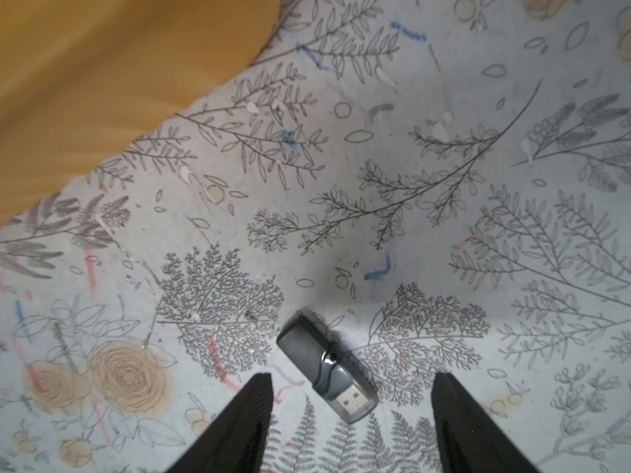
Prompt: Find the left/right offset of the capless flash drive located at [327, 367] relative to the tips of the gripper. (in cm) Positive means right.
Response: -1.2

Prompt: How far to go forward till I'm level with the capless flash drive located at [327, 367], in cm?
Response: 1.9

